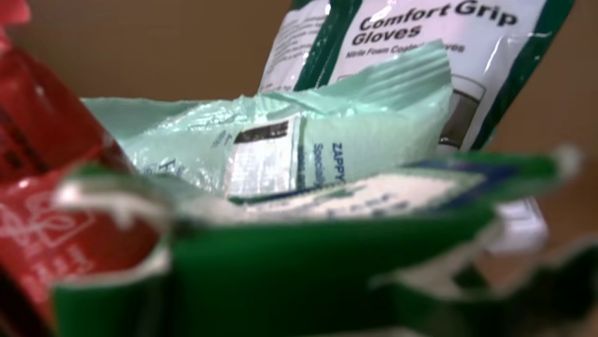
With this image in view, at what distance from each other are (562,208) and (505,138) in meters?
0.167

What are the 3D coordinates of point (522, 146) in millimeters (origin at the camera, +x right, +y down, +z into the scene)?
(472, -48, 637)

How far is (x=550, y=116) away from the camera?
1.888 ft

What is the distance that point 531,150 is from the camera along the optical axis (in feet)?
2.117

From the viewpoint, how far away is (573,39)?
0.470m

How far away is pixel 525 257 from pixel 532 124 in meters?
0.259

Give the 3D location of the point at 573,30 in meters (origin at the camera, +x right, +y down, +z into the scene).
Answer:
(0.420, -0.213, 0.462)

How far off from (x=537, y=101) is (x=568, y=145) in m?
0.167

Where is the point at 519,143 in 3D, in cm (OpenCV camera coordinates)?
(46.1, -5.4, 63.3)

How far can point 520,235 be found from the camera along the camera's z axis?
505 millimetres

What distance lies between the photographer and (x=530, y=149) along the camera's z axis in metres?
0.643

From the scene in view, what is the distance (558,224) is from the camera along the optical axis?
56.0cm

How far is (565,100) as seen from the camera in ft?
1.801

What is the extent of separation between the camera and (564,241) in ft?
1.760

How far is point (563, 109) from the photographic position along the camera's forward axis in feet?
1.848
